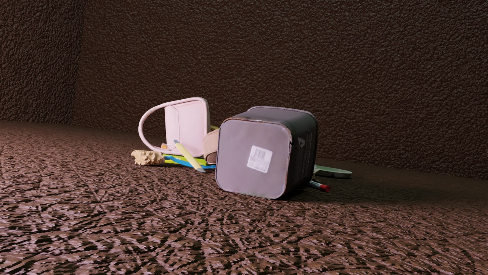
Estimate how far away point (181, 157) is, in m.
1.133
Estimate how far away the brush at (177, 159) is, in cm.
102.1
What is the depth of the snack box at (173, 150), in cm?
132.5
